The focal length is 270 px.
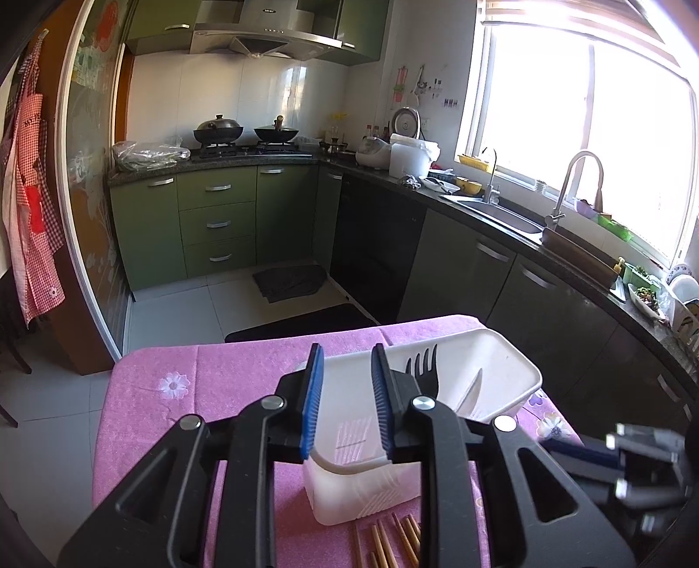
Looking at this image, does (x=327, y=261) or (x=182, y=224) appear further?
(x=327, y=261)

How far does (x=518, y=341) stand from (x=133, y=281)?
76.91 inches

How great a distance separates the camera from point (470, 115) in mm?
1242

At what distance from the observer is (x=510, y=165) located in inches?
47.27

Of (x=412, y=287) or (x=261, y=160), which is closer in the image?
(x=412, y=287)

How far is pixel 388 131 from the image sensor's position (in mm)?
1589

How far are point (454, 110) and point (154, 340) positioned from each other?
212.3 cm

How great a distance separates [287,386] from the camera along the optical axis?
0.299 feet

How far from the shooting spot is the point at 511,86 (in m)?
1.003

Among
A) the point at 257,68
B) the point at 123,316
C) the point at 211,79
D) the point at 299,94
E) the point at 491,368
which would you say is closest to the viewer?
the point at 491,368

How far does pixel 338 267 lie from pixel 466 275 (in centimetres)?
88.8

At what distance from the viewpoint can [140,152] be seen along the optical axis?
97.8 centimetres

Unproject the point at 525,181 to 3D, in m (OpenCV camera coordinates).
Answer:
(0.964, -0.568, 1.126)

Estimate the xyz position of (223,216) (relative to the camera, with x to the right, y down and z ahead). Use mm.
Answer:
(-710, -411, 1411)

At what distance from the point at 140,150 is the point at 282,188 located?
906 mm

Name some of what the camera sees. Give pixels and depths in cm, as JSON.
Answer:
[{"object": "white plastic caddy", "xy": [503, 350], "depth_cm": 16.0}, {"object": "black plastic fork", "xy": [428, 380], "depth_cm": 16.3}]

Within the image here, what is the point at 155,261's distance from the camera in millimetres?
1297

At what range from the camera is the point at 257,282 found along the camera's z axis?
5.612 ft
